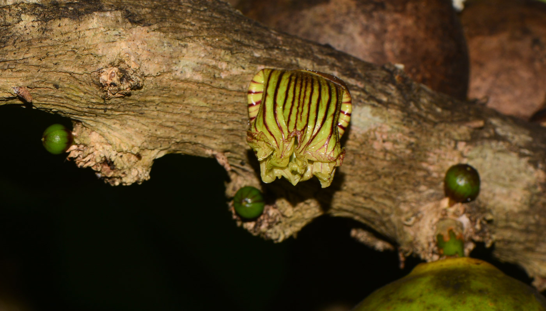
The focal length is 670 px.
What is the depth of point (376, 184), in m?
0.36
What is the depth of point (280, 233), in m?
0.36
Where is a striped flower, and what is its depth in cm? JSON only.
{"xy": [298, 123], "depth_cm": 29.2}
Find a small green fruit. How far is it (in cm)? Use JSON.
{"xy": [462, 183], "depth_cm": 34.2}
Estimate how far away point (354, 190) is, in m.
0.36
